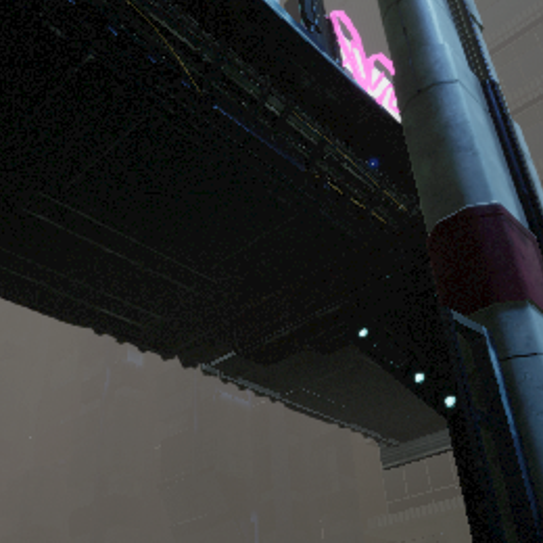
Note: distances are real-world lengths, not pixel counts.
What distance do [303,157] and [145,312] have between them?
11.5 ft

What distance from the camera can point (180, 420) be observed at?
166 ft

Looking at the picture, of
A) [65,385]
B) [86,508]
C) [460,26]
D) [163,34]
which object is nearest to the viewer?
[163,34]

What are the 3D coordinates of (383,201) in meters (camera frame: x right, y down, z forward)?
(1.37, -0.85, 8.49)

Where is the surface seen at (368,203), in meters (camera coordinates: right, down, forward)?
(1.16, -0.81, 8.30)

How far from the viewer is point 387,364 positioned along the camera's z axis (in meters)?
7.77

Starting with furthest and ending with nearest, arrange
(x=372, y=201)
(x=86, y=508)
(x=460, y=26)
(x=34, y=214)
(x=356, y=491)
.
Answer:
(x=86, y=508)
(x=356, y=491)
(x=460, y=26)
(x=372, y=201)
(x=34, y=214)

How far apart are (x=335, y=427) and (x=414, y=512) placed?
1099 cm

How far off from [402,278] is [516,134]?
8.59ft

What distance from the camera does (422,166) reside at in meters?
7.30

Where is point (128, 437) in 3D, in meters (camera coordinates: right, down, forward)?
(-12.24, 14.17, 55.39)

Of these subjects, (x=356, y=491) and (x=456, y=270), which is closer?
(x=456, y=270)

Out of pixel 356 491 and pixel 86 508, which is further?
pixel 86 508

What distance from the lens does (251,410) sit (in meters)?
49.5

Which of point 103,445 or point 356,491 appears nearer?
point 356,491

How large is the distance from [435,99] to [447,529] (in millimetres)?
33282

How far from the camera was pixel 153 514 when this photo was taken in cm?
5275

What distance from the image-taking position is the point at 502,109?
817 centimetres

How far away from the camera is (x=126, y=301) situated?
934 cm

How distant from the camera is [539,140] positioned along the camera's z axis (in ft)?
140

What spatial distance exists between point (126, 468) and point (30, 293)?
4781 centimetres

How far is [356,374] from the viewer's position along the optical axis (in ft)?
38.7

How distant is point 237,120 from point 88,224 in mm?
2350
